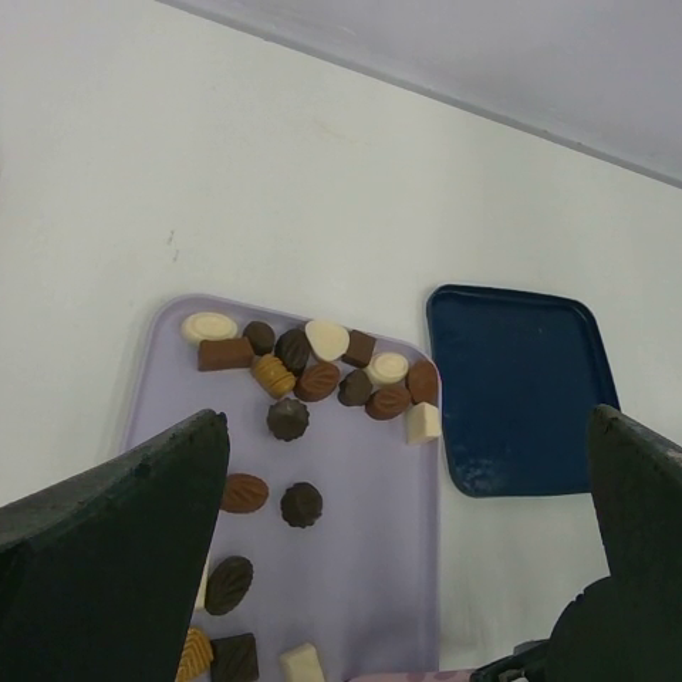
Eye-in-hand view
Starting from the centre of the picture, which direction leads toward the tray @ (517, 347), left or right?
a: right
b: left

a

Would the tray @ (517, 347) have to move leftward in the picture to reach its centre?
a: yes
b: no

a

